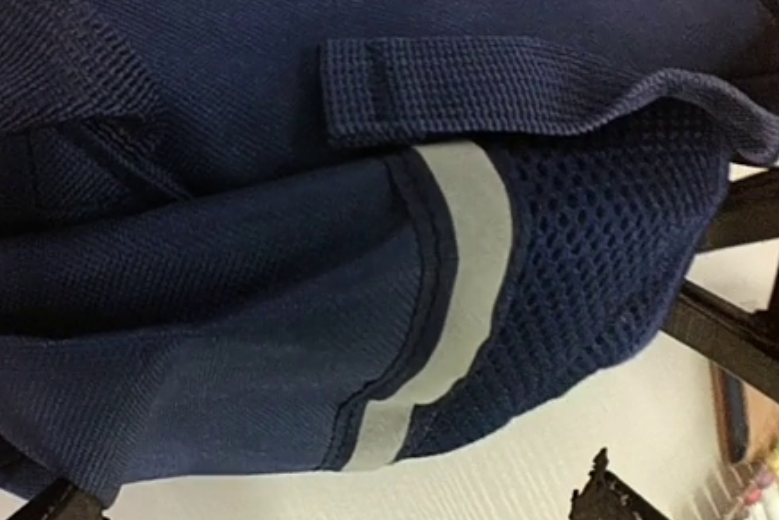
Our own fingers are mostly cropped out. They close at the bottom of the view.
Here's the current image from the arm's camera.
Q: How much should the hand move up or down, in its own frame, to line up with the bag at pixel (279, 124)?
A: Up: 55 mm
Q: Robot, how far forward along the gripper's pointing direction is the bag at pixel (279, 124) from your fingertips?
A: 33 mm
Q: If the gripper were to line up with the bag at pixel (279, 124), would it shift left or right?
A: Left
